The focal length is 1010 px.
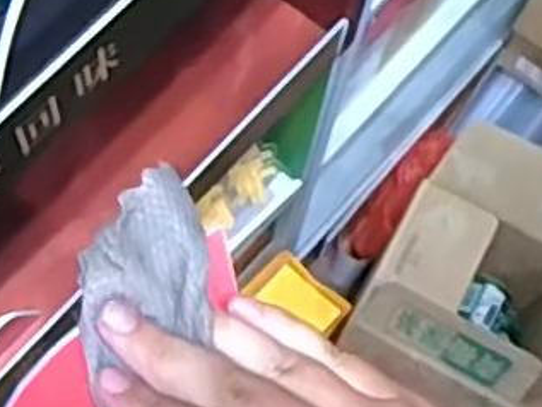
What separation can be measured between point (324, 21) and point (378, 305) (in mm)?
458

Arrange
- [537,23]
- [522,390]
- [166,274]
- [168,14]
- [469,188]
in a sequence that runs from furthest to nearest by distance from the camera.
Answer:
[537,23] > [469,188] > [522,390] > [168,14] > [166,274]

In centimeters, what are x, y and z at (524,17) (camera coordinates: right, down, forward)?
(38.3, -28.5, 161.1)

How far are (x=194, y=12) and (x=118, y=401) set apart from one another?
554 millimetres

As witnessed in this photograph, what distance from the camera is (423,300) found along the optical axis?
46.30 inches

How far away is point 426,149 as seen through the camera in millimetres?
1555

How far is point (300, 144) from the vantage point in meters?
1.160

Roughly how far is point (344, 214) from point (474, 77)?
0.347 m

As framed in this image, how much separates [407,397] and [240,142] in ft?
1.544

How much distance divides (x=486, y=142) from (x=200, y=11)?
572mm

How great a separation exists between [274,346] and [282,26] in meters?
0.558

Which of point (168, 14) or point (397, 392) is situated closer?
point (397, 392)

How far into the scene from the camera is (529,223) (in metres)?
1.320

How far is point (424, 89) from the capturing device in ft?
5.206

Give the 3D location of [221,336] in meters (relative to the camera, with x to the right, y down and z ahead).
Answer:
(-0.018, 0.046, 0.353)

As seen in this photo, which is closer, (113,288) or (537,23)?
(113,288)

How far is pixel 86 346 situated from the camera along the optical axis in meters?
0.351

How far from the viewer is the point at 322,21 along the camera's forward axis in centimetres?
87.3

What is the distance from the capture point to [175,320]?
1.139 ft

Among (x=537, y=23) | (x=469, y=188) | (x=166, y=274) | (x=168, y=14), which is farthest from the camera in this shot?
(x=537, y=23)

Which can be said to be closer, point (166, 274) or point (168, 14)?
point (166, 274)

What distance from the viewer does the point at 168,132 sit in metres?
0.857

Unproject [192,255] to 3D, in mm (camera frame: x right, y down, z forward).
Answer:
(-27, 18, 348)
